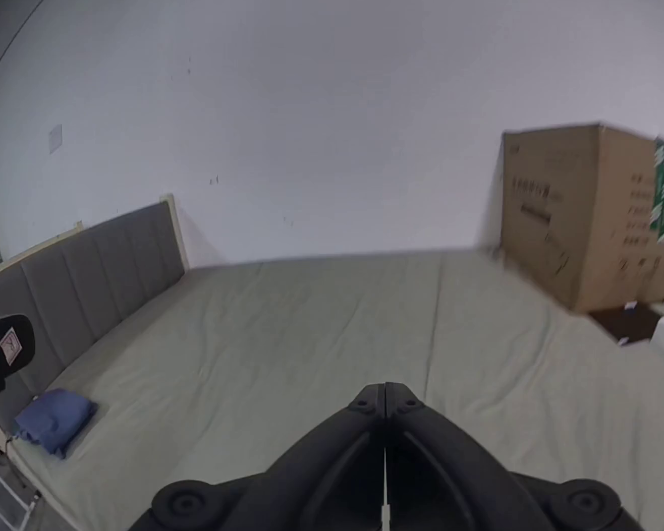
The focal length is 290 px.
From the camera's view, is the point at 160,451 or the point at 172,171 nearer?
the point at 160,451

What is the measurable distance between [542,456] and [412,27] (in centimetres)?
135.6

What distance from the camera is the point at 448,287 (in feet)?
2.664

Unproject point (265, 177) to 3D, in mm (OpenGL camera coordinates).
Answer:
(-291, 372, -1177)

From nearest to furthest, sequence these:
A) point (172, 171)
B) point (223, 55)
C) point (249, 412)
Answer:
1. point (249, 412)
2. point (223, 55)
3. point (172, 171)

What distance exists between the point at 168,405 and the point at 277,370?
0.827 ft

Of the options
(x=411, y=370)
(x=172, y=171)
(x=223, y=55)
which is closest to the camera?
(x=411, y=370)

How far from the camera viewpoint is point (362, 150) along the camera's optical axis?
3.543ft

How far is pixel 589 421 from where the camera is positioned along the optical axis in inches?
11.12

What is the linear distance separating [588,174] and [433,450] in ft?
2.458

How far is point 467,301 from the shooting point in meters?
0.718

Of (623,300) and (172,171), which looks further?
(172,171)

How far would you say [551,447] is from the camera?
0.907ft

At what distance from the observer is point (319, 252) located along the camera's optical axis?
4.136ft

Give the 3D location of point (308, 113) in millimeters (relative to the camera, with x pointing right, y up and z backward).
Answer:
(-115, 609, -1056)

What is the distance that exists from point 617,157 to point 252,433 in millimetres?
957

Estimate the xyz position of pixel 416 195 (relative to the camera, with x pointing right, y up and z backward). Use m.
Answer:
(0.338, 0.287, -1.109)

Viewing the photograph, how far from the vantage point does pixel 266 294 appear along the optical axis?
3.115 ft

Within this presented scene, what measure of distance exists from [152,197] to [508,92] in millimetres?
1716

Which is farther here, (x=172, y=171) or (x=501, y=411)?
(x=172, y=171)

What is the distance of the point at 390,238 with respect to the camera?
3.900ft

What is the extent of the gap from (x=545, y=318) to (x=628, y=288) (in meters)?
0.301

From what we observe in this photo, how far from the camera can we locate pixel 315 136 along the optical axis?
3.567ft
